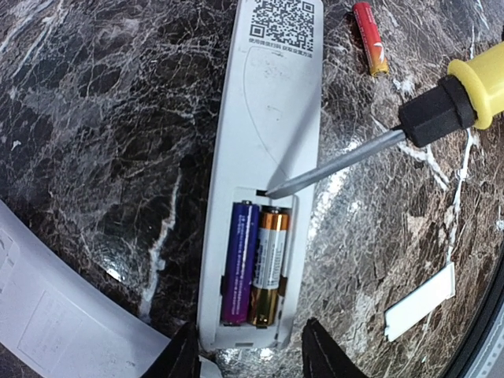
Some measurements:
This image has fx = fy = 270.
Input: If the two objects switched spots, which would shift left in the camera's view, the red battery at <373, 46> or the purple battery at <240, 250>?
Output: The red battery.
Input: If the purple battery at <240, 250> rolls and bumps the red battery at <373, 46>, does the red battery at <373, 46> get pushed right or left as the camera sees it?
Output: Right.
